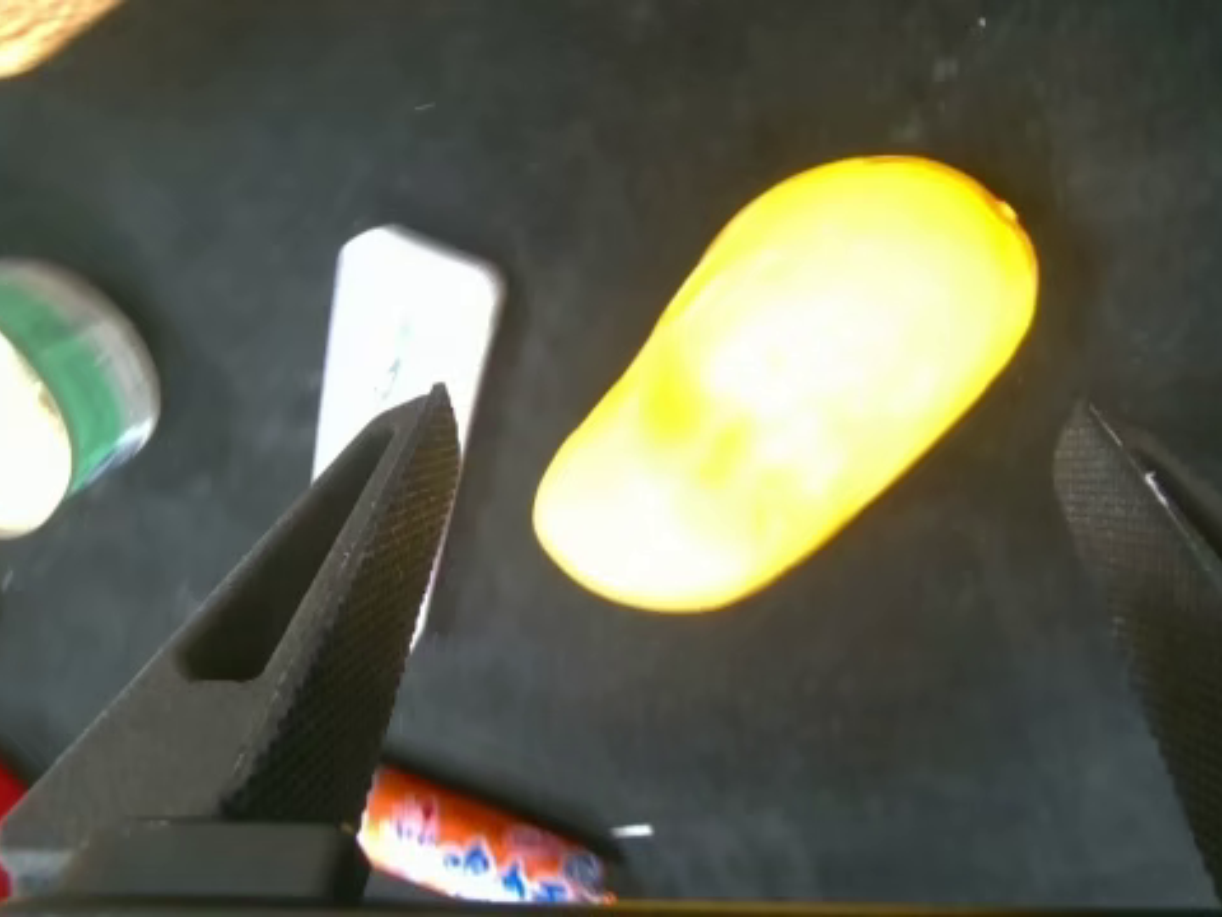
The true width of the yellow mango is 0.054 metres.
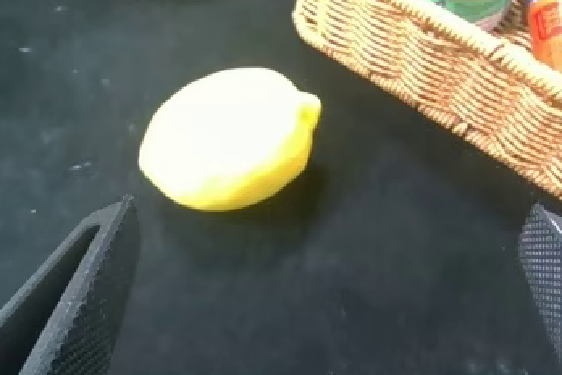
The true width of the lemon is 0.080 metres.
